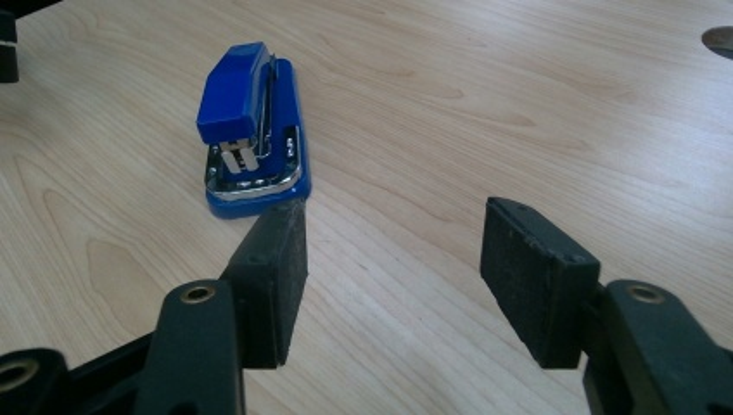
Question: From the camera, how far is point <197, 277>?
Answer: 18.8 cm.

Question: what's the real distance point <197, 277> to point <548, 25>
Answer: 31.9 cm.

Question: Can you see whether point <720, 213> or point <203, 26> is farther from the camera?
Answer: Point <203, 26>.

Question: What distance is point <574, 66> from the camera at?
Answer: 27.0 cm.

